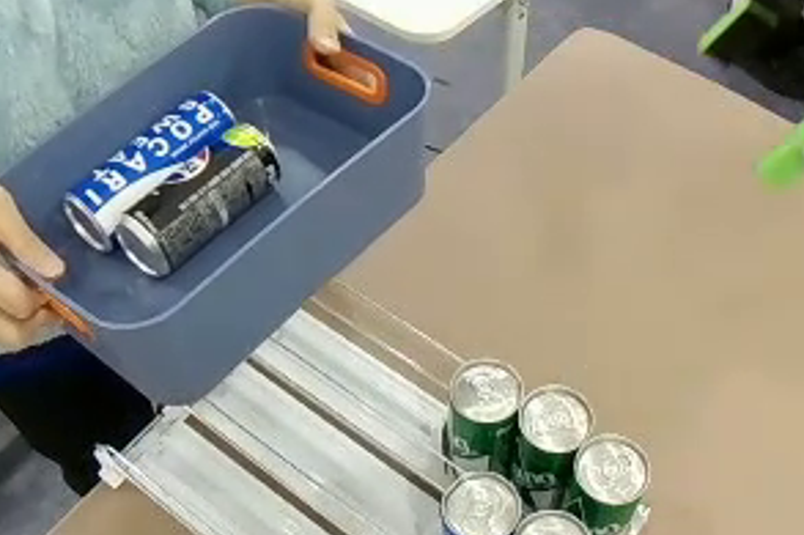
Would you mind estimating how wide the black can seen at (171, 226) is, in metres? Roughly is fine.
About 0.05 m

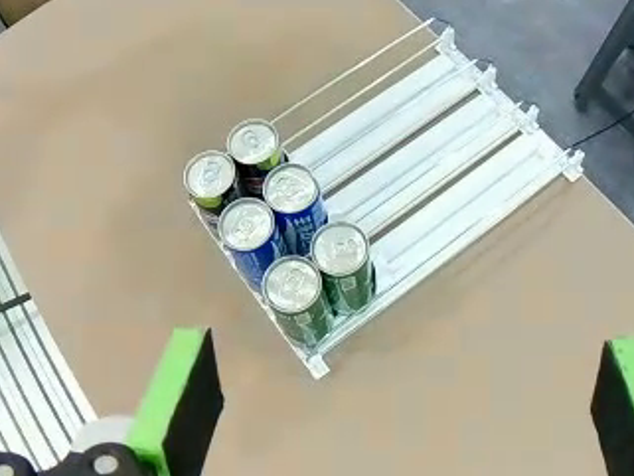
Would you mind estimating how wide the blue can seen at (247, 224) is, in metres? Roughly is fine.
About 0.05 m

